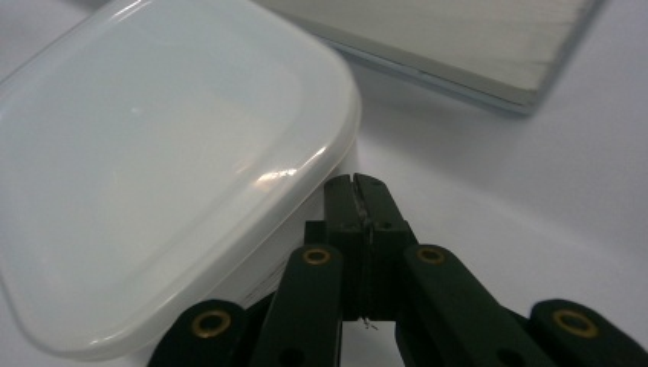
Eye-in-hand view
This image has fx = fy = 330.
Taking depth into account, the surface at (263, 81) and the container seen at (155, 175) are 78 mm apart.
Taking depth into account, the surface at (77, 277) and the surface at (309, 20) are 176 mm apart.
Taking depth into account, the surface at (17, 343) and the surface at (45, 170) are 95 mm apart.
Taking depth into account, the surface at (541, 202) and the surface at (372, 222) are 90 mm apart.
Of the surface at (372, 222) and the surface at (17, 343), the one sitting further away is the surface at (17, 343).
